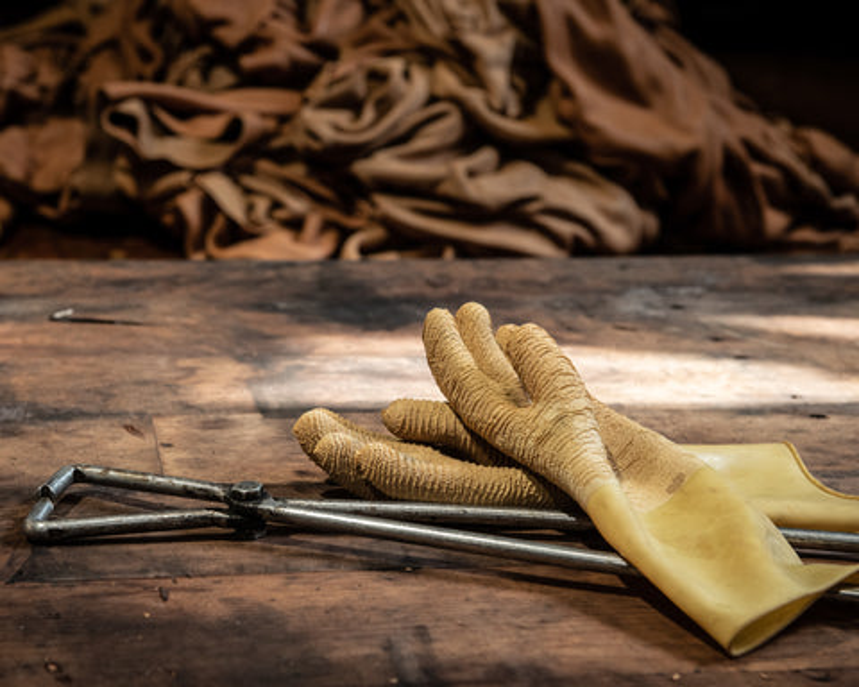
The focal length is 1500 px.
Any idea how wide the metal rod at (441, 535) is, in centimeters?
1.0 cm
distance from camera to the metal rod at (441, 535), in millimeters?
839 mm
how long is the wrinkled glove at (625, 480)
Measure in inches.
10.5 in
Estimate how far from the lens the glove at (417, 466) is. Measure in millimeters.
878 mm
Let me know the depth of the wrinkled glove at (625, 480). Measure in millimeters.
885 mm
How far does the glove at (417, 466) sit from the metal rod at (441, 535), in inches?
2.1 in
